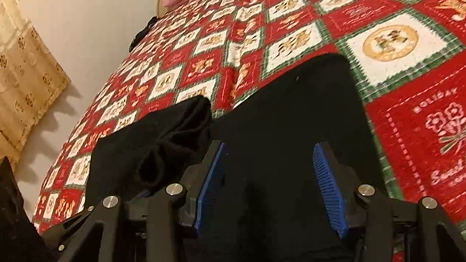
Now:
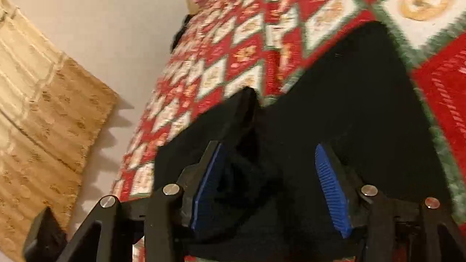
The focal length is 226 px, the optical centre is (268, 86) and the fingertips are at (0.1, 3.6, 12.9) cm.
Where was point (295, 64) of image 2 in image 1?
[251, 83]
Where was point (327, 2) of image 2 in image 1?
[293, 31]
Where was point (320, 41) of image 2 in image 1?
[280, 66]
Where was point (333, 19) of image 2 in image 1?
[297, 48]
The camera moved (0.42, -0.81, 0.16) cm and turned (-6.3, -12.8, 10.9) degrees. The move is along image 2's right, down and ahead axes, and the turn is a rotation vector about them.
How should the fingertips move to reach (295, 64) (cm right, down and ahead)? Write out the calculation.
In image 1: (251, 83)
Lens distortion: small
With the camera's turn undone = (251, 83) rotated by (6.3, 12.8, -10.9) degrees = (299, 56)
Shift in y = 56 - 64 = -8 px, too small to triangulate
Depth ≈ 26.1 cm
Right of the camera = (x - centre x) × depth / focal length = (295 - 268) × 26.1 / 226 = 3.1 cm
Down from the camera = (y - centre y) × depth / focal length = (64 - 86) × 26.1 / 226 = -2.5 cm
From the fingertips = (right, down, depth) - fingertips = (3.1, -2.5, 26.1) - (0.1, 3.6, 12.9) = (3.0, -6.1, 13.2) cm
Between the fingers? no
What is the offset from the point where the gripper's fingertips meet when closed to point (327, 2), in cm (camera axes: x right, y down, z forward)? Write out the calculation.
In image 1: (293, 31)
Lens distortion: too large to triangulate
Depth ≈ 29.3 cm
Right of the camera ≈ 8.2 cm
Down from the camera ≈ -11.9 cm
From the fingertips = (right, down, depth) - fingertips = (8.2, -11.9, 29.3) - (0.1, 3.6, 12.9) = (8.1, -15.5, 16.4) cm
Between the fingers? no
